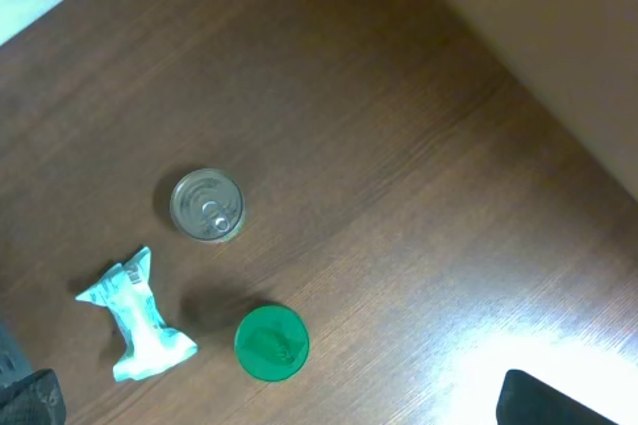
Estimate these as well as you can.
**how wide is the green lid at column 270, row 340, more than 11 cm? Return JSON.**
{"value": false}

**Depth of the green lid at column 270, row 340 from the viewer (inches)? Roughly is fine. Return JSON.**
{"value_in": 15}

